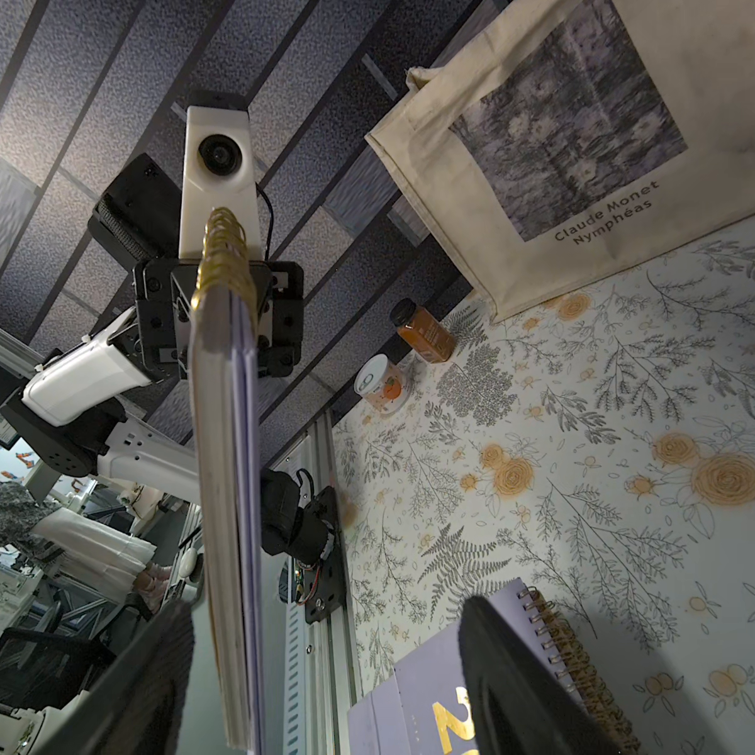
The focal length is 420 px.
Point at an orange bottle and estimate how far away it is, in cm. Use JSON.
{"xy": [421, 331], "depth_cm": 63.4}
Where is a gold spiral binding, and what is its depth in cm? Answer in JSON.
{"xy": [589, 685], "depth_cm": 27.1}
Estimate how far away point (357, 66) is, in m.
0.613
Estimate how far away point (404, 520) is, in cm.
54.2
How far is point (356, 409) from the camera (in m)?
0.795
